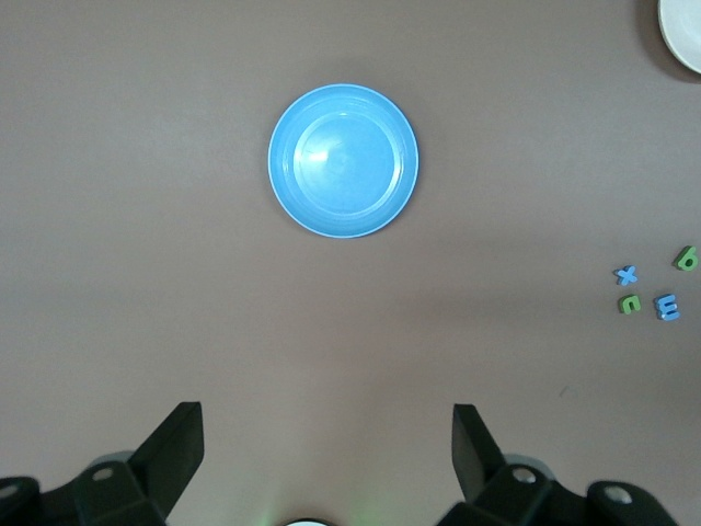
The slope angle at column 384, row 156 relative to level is 6 deg.
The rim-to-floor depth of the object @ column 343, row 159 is 0.7 inches.
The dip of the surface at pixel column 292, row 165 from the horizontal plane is 19 deg.
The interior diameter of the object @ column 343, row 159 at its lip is 7.3 inches.
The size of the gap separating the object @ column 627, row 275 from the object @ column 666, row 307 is 1.7 inches.
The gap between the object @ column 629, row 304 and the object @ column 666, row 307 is 0.9 inches.
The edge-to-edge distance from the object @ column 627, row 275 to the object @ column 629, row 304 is 0.6 inches.
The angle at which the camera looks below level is 79 deg.
